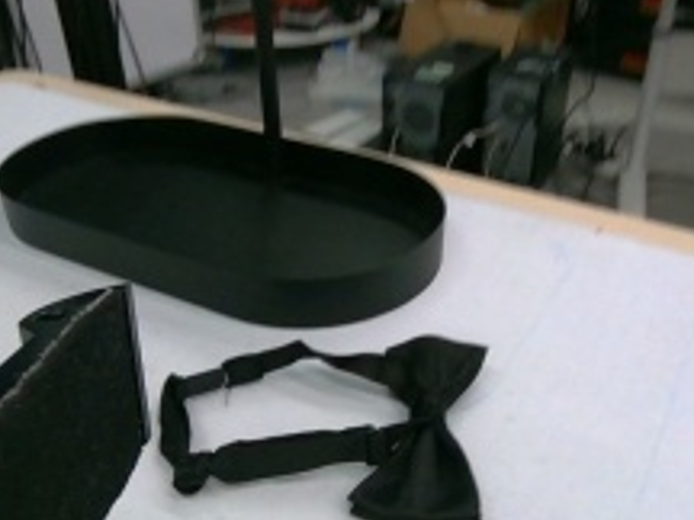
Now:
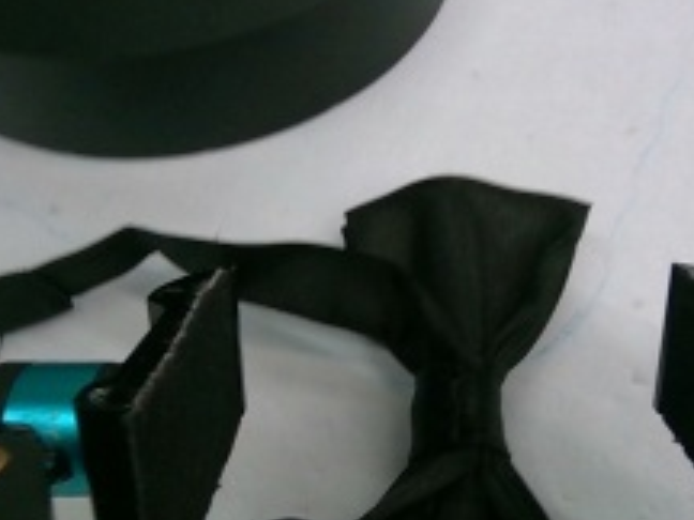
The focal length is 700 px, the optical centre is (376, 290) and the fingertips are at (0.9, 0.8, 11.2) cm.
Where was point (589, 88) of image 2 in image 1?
[500, 313]
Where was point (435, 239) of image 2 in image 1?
[421, 354]
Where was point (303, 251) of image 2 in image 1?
[367, 356]
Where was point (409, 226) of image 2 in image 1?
[411, 350]
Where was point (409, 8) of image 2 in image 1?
[418, 275]
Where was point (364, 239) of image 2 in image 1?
[392, 353]
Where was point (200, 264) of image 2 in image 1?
[324, 359]
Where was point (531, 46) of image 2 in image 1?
[475, 296]
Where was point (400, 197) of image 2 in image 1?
[409, 338]
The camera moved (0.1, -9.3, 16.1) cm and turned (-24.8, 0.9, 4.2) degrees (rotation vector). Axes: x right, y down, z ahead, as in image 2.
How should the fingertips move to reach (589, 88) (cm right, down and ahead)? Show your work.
Match in image 1: (500, 313)
Lens distortion: small
Without the rotation = (500, 313) rotated by (24.8, -0.9, -4.2) degrees = (488, -15)
Shift in y = -15 - 88 = -103 px
Pixels from centre = -15 - 290 = -305 px
Depth = (focal length * move down - pixels from centre * move ahead) / shift = (700 * (-9.3) - (-305) * 16.1) / (-103) = (-6510 - (-4910.5)) / (-103) = -1599.5 / (-103) = 15.5 cm
Right of the camera = (x - centre x) * depth / focal length = (589 - 376) * 15.5 / 700 = 4.7 cm
Down from the camera = (y - centre y) * depth / focal length = (88 - 290) * 15.5 / 700 = -4.5 cm
Offset = (right, down, depth) - fingertips = (4.7, -4.5, 15.5) - (0.9, 0.8, 11.2) = (3.8, -5.3, 4.3) cm
Between the fingers? no
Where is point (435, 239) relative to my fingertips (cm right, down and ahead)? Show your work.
Match in image 1: (421, 354)
Lens distortion: small
Without the rotation = (421, 354) rotated by (24.8, -0.9, -4.2) degrees = (405, 38)
Shift in y = 38 - 239 = -201 px
Pixels from centre = 38 - 290 = -252 px
Depth = (focal length * move down - pixels from centre * move ahead) / shift = (700 * (-9.3) - (-252) * 16.1) / (-201) = (-6510 - (-4057.2)) / (-201) = -2452.8 / (-201) = 12.2 cm
Right of the camera = (x - centre x) * depth / focal length = (435 - 376) * 12.2 / 700 = 1.0 cm
Down from the camera = (y - centre y) * depth / focal length = (239 - 290) * 12.2 / 700 = -0.9 cm
Offset = (right, down, depth) - fingertips = (1.0, -0.9, 12.2) - (0.9, 0.8, 11.2) = (0.1, -1.7, 1.0) cm
Between the fingers? maybe
